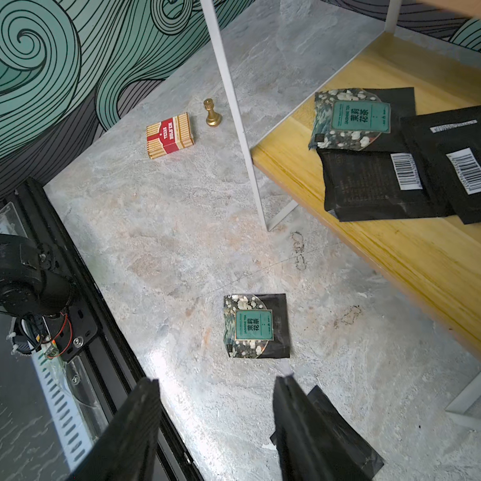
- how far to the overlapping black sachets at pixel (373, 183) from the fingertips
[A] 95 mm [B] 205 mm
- [B] 205 mm
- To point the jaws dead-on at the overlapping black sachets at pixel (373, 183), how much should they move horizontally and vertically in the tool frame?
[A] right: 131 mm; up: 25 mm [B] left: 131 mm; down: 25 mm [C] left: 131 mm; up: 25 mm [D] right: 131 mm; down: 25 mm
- [A] right: 131 mm; up: 25 mm
